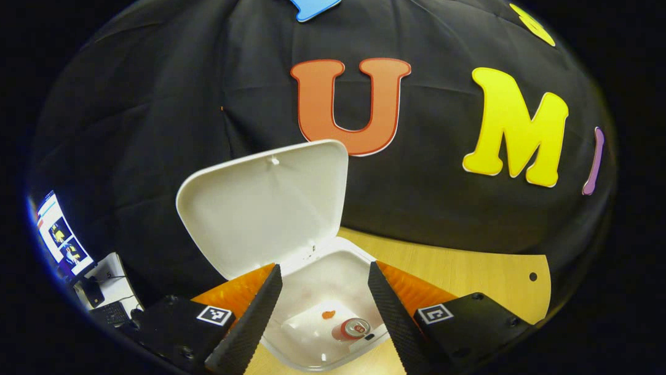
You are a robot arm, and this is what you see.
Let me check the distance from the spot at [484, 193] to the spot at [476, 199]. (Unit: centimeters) 3.0
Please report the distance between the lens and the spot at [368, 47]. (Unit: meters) 0.352
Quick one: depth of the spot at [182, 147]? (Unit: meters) 0.491
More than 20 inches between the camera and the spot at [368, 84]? no
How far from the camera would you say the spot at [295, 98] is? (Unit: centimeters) 47.1
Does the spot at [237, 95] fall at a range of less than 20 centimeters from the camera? no
